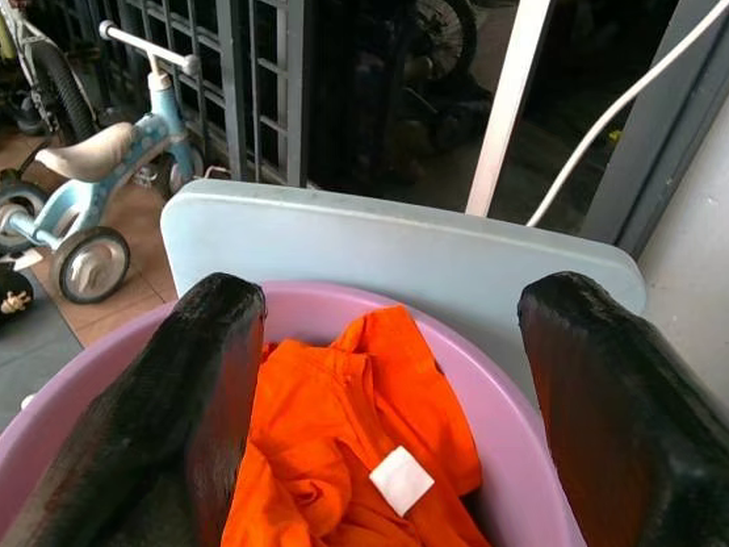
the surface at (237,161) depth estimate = 136 centimeters
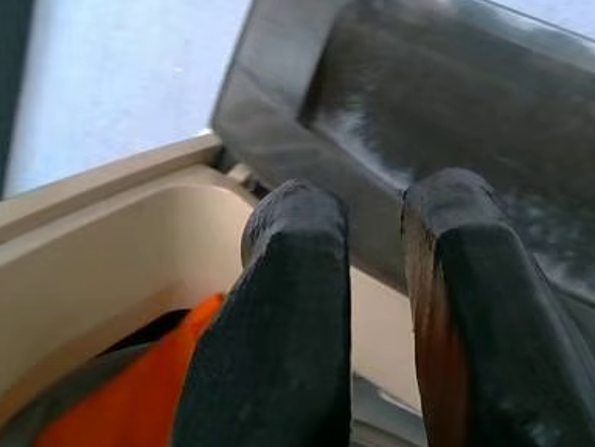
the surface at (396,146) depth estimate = 37 centimeters
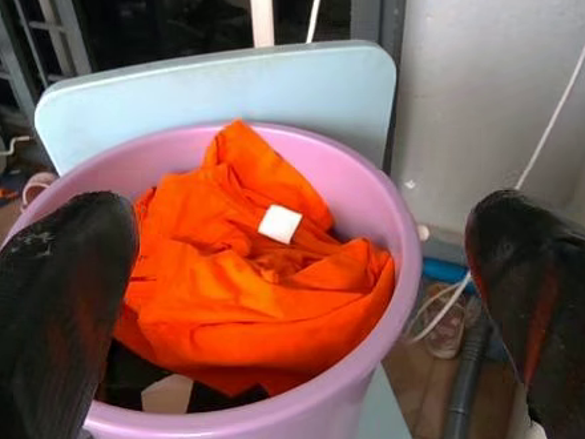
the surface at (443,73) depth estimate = 96 centimeters
